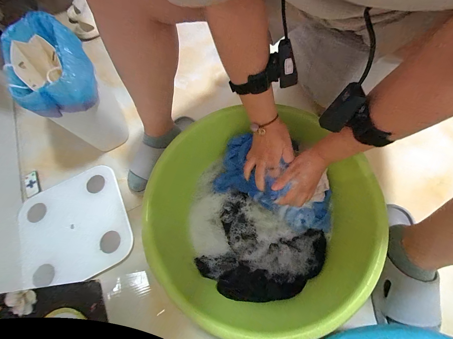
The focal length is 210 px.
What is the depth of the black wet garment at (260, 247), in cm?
48.6
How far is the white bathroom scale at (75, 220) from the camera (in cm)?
57.1
